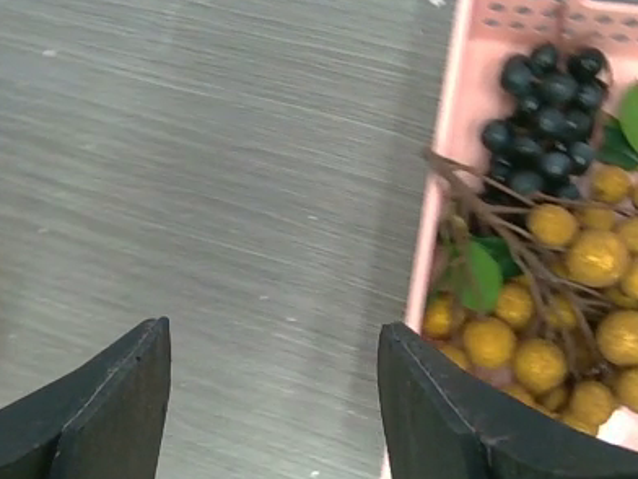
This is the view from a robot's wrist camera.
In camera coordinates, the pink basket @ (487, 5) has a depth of 37.2 cm.
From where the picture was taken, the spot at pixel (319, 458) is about 37.2 cm away.
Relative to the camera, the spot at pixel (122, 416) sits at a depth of 10.3 cm.
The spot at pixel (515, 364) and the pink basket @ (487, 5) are 20.1 cm apart.
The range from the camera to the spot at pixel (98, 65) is 42.5 cm.
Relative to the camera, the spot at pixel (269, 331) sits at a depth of 38.7 cm.
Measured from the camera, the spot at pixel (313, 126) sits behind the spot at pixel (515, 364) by 8.0 cm.
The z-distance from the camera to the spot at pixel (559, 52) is 37.0 cm.
